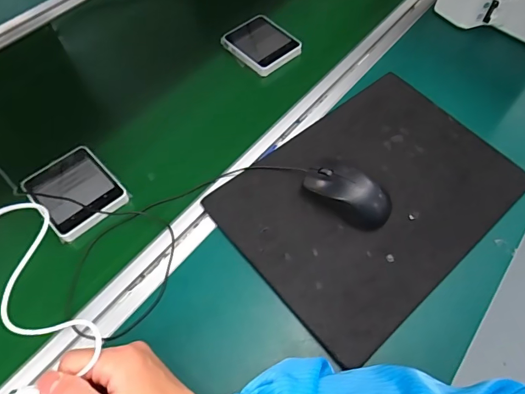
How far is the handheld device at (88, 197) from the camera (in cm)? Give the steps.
Edges: (52, 229), (120, 181)
True span ~ 9.7 cm
Span in the image = sqrt((120 - 52)**2 + (229 - 181)**2) = 83 px
Focal length ~ 420 px
Depth = focal length * true span / span in the image = 420 * 9.7 / 83 = 49.1 cm
